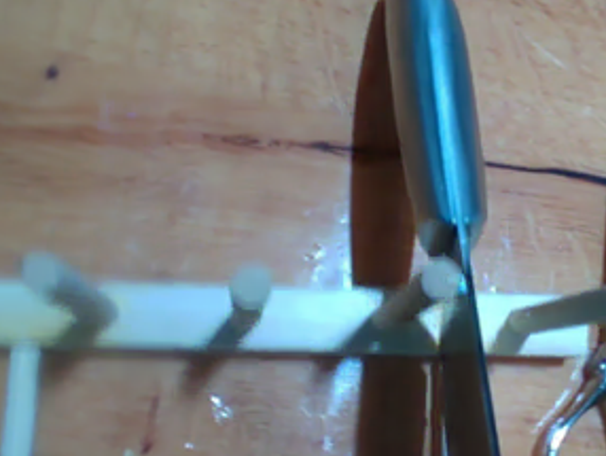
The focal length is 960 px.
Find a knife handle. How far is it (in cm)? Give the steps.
Position in the image: (424, 30)
Edge pixels: (395, 111), (472, 100)
Span in pixels = √((472 − 395)² + (111 − 100)²) = 78 px
Actual span ≈ 1.9 cm
Depth = focal length × actual span / span in pixels = 960 × 1.9 / 78 = 23.4 cm
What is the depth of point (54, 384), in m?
0.298
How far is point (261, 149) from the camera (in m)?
0.314
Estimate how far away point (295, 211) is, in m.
0.312
